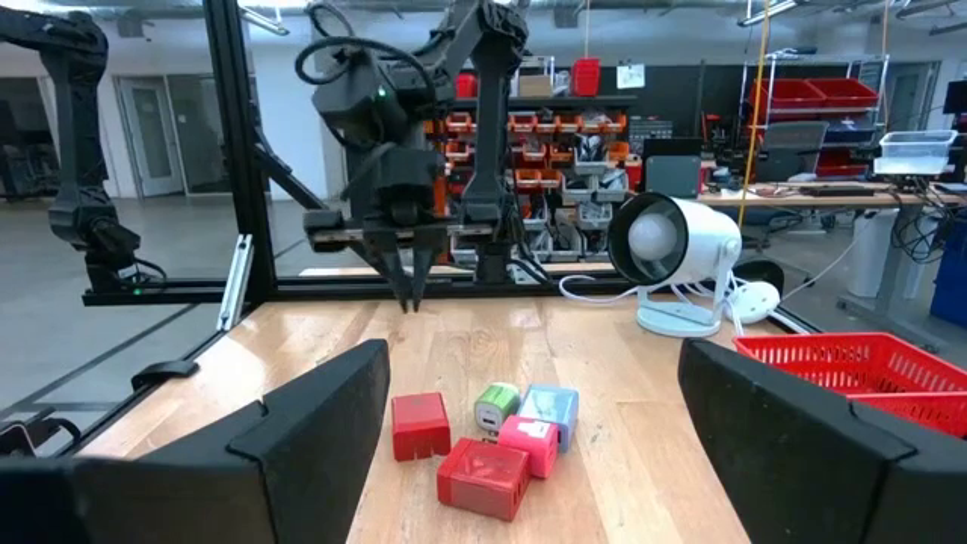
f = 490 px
<question>In the tool frame, what is the left/right and up/down move toward the red plug block located at 420,425?</question>
<answer>6.2 cm to the left, 19.1 cm down</answer>
<question>Relative move from jaws to the blue block located at 549,405?</question>
<answer>4.1 cm to the right, 18.9 cm down, 24.4 cm forward</answer>
<question>If we only count the gripper's forward direction, how far is the red plug block located at 420,425 from the fingertips?</question>
<answer>22.0 cm</answer>
